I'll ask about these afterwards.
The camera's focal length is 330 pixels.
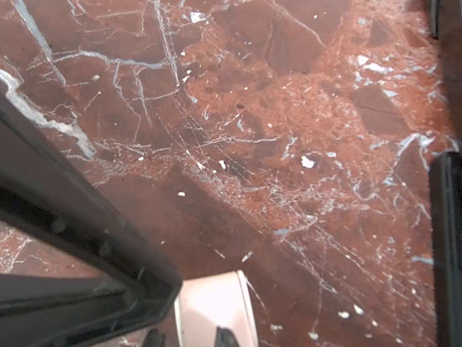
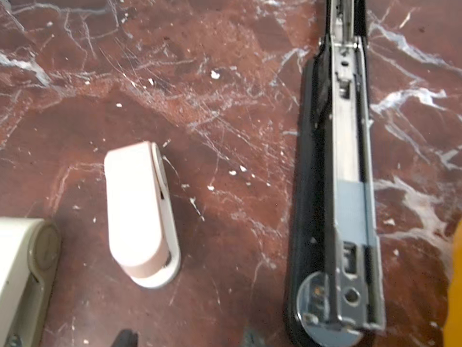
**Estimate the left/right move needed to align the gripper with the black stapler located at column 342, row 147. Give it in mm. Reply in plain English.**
The lateral move that lines the hand up with the black stapler located at column 342, row 147 is 73 millimeters to the right.

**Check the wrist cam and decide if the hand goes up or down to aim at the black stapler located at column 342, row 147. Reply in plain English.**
Pointing the TCP at the black stapler located at column 342, row 147 means moving it in the image up.

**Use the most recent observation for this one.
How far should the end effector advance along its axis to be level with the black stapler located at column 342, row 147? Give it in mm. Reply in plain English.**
Looking down the gripper's axis, the fingertips are behind the black stapler located at column 342, row 147 by 71 millimeters.

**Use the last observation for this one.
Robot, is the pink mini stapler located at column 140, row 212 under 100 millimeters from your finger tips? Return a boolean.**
true

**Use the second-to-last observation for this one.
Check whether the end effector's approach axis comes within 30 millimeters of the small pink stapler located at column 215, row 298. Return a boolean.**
true

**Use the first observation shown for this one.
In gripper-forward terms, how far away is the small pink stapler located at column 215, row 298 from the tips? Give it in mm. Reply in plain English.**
Measured along the approach axis, the fingertips are short of the small pink stapler located at column 215, row 298 by 17 millimeters.

